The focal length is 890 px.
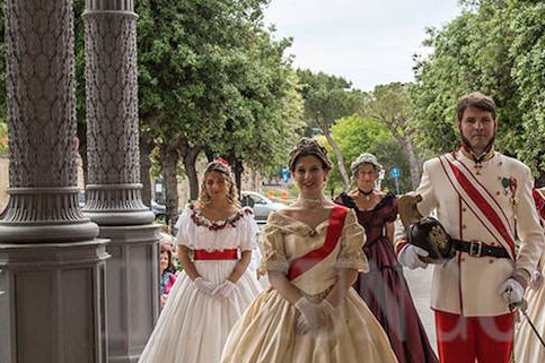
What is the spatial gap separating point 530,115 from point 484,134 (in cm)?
1600

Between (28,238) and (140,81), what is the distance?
14787 mm

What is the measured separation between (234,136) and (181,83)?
1.91 meters

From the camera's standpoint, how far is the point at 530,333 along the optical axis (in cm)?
604

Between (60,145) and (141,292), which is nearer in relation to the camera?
(60,145)

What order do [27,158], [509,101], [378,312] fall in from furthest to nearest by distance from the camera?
[509,101]
[378,312]
[27,158]

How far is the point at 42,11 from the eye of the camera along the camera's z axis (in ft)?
19.3

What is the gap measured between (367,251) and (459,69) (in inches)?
743

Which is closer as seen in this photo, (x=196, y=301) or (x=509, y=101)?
(x=196, y=301)

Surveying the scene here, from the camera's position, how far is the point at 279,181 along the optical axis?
114ft

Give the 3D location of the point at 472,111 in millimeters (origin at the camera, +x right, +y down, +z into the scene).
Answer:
(999, -351, 4406)

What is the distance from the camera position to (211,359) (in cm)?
613

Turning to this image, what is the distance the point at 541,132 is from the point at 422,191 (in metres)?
14.9

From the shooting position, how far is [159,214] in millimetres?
27080

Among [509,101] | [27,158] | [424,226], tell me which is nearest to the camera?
[424,226]

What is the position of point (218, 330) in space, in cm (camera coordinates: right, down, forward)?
(-36, 102, 621)

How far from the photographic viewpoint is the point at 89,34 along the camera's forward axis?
767 cm

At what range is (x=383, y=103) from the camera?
49.1 metres

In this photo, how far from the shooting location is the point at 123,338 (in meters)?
7.85

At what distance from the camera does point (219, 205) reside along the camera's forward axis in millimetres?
6467

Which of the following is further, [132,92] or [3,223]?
[132,92]

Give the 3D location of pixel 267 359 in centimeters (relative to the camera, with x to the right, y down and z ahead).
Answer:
(-2, 84, 425)

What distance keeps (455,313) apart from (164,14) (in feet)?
56.3
